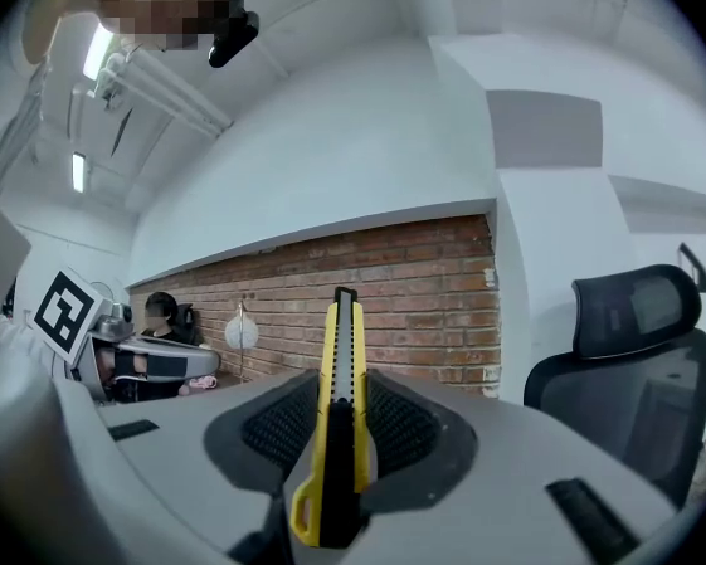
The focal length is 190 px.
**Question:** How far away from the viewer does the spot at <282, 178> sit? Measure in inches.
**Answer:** 30.7 in

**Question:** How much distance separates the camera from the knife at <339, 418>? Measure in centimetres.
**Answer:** 9.7 cm

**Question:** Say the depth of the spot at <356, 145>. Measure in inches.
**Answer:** 25.7 in

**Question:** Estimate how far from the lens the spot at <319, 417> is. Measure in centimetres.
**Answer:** 9.7 cm

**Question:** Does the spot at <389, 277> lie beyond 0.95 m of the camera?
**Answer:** No

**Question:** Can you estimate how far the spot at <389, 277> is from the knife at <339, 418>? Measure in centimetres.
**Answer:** 59.8 cm

